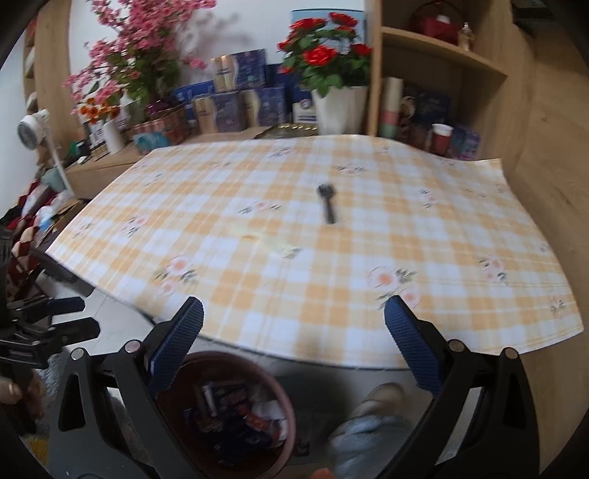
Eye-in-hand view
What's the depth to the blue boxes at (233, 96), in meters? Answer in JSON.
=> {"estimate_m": 0.715}
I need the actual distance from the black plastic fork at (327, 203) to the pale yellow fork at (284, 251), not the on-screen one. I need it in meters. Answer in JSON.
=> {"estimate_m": 0.123}
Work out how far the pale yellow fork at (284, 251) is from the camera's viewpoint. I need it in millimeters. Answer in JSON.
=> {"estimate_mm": 296}
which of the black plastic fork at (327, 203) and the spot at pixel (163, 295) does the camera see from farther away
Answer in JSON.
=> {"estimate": "black plastic fork at (327, 203)"}
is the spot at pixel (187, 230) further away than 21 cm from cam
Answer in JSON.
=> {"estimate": true}
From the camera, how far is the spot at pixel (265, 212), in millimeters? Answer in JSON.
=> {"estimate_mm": 360}
